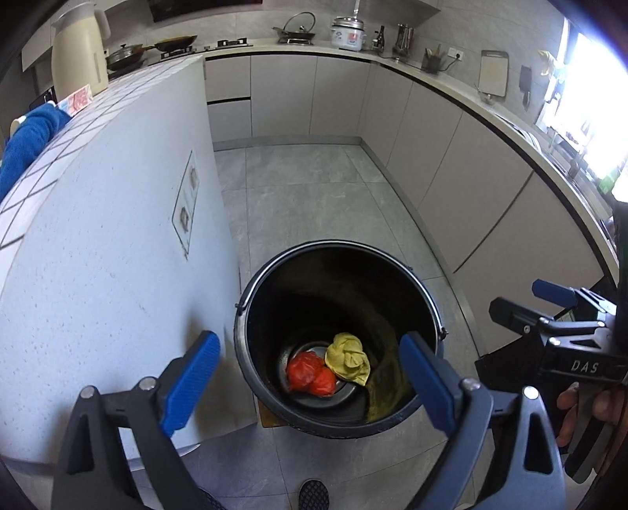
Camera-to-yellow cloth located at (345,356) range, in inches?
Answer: I'd say 16.2 inches.
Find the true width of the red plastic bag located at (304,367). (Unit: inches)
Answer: Just about 2.2 inches.
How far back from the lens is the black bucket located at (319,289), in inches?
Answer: Roughly 15.0 inches.
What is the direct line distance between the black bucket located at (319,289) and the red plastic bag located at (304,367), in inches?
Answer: ~5.7 inches
